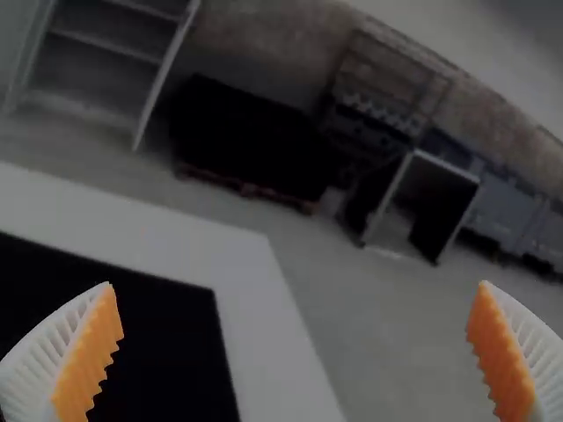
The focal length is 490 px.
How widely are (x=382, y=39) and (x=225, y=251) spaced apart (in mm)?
3498

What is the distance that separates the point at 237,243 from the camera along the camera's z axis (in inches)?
40.75

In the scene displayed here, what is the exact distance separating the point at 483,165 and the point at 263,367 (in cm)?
390.7

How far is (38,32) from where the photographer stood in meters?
2.576

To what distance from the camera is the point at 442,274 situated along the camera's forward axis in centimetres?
359.1

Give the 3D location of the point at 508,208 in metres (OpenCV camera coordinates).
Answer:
(2.160, -0.111, 4.337)

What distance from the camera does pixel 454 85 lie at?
14.012 feet

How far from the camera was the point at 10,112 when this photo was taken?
8.830ft

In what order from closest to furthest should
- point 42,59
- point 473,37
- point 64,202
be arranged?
point 64,202, point 42,59, point 473,37

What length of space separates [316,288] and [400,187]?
109.9cm

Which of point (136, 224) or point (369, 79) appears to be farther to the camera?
point (369, 79)

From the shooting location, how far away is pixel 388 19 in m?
3.833

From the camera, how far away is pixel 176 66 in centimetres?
366.3

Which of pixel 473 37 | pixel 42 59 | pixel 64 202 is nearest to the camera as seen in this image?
pixel 64 202

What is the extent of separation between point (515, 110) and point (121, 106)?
3880 millimetres

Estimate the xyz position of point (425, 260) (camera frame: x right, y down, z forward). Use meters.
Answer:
(1.081, 0.320, 3.700)

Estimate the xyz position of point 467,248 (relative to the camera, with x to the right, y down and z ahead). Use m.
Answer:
(1.804, 0.284, 4.596)

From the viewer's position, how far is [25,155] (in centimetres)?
231.5

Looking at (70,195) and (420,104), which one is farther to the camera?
(420,104)

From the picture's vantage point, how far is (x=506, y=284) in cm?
420.3

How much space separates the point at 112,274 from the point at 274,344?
28.7 centimetres

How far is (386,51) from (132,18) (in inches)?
86.04

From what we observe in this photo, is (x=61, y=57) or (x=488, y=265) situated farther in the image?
(x=488, y=265)
